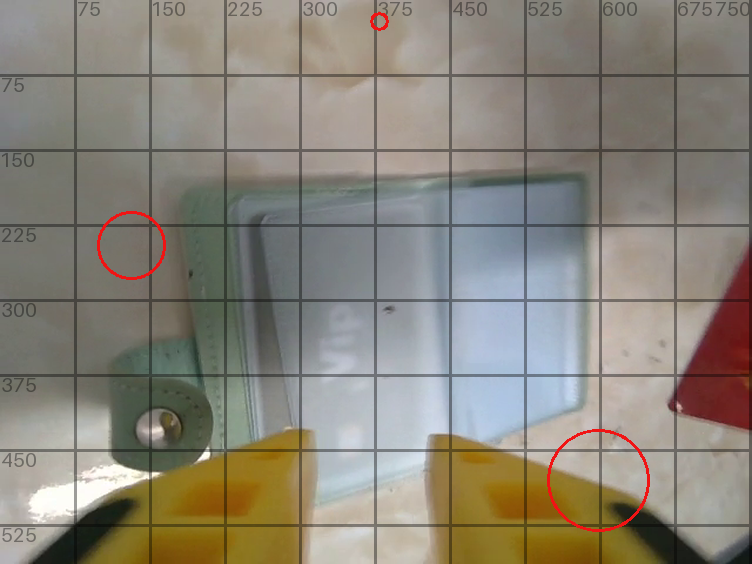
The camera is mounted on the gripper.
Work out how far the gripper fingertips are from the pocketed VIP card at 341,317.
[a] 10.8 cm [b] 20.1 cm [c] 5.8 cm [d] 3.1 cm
[c]
